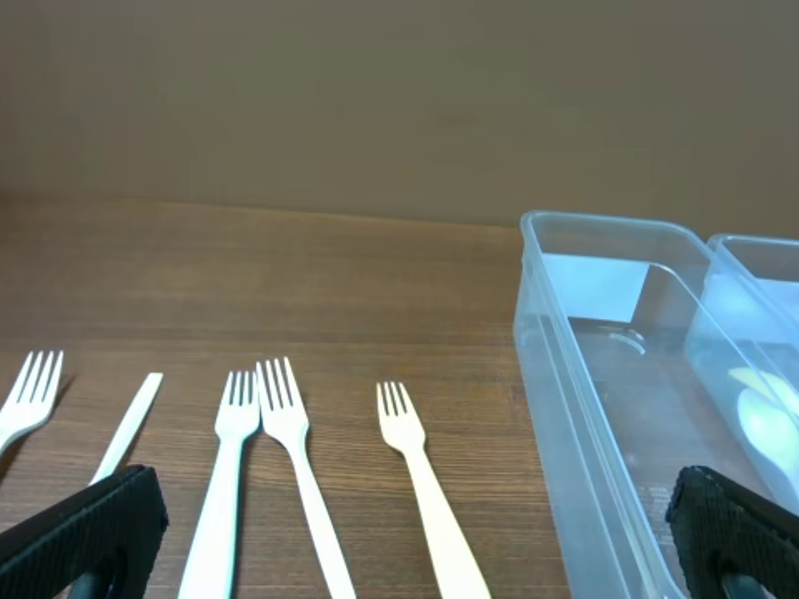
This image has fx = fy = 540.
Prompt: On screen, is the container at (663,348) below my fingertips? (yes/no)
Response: no

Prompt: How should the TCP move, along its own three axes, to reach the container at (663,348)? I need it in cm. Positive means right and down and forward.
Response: 19.6, 15.6, 30.6

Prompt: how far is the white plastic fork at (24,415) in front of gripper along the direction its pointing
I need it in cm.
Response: 18.8

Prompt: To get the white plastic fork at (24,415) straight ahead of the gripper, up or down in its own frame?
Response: down

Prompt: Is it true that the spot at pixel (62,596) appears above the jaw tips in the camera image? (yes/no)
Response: no

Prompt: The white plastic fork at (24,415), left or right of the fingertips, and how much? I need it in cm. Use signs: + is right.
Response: -24.0

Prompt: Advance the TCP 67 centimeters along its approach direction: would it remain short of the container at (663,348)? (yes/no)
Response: no

